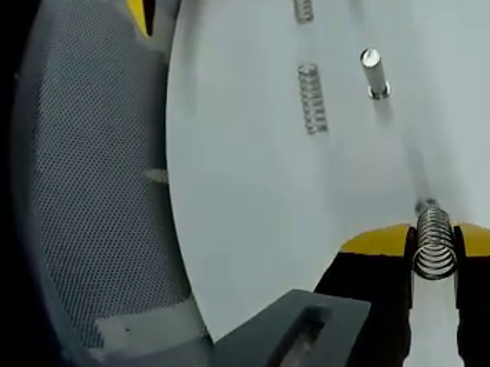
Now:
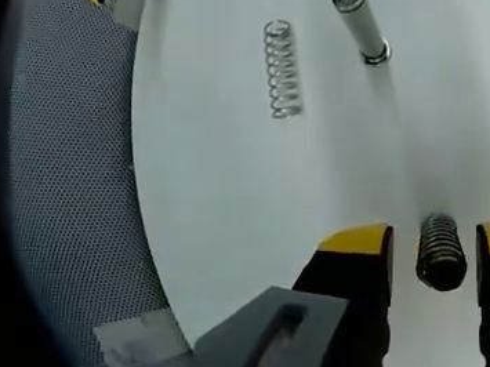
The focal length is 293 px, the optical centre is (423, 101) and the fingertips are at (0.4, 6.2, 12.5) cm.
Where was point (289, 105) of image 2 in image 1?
[318, 125]
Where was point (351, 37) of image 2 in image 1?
[366, 81]
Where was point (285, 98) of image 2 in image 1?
[315, 120]
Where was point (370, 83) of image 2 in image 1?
[376, 112]
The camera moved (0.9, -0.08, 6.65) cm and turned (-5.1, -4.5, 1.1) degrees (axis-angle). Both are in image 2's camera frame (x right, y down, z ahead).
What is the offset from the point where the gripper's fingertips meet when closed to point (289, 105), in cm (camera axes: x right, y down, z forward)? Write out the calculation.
In image 1: (318, 125)
Lens distortion: significant, but it mostly cancels in the depth
Without the rotation = (318, 125) rotated by (5.1, 4.5, -1.1) degrees = (344, 100)
Disparity in x = 344 - 289 = 55 px
Pixels from centre = 344 - 423 = -79 px
Depth = (focal length · move right - pixels from centre · move ahead) / disparity = (293 · 0.9 - (-79) · 6.65) / 55 = (263.7 - (-525.35)) / 55 = 789.05 / 55 = 14.3 cm
Right of the camera ≈ -7.1 cm
Down from the camera ≈ 0.3 cm
From the fingertips = (right, down, depth) - fingertips = (-7.1, 0.3, 14.3) - (0.4, 6.2, 12.5) = (-7.5, -5.9, 1.8) cm
If I closed now, would that point be between the fingertips? no
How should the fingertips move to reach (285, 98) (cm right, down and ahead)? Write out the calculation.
In image 1: (315, 120)
Lens distortion: significant, but it mostly cancels in the depth
Without the rotation = (315, 120) rotated by (5.1, 4.5, -1.1) degrees = (341, 96)
Disparity in x = 341 - 285 = 56 px
Pixels from centre = 341 - 423 = -82 px
Depth = (focal length · move right - pixels from centre · move ahead) / disparity = (293 · 0.9 - (-82) · 6.65) / 56 = (263.7 - (-545.3)) / 56 = 809 / 56 = 14.4 cm
Right of the camera ≈ -7.4 cm
Down from the camera ≈ -0.1 cm
From the fingertips = (right, down, depth) - fingertips = (-7.4, -0.1, 14.4) - (0.4, 6.2, 12.5) = (-7.8, -6.3, 1.9) cm
If I closed now, would that point be between the fingertips? no
